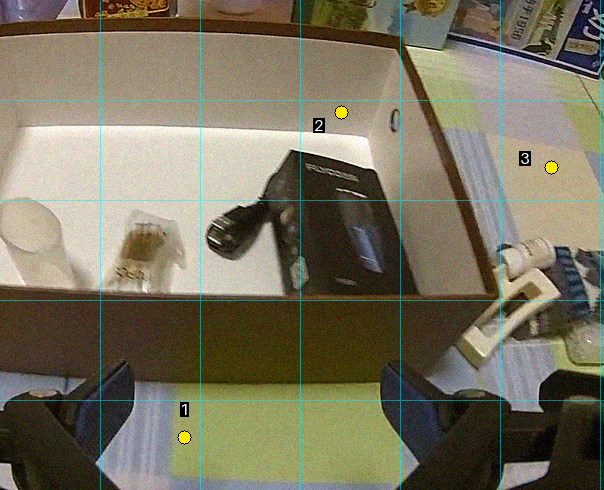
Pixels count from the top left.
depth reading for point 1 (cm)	29
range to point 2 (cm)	44
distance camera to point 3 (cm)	51
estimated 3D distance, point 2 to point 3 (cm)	25
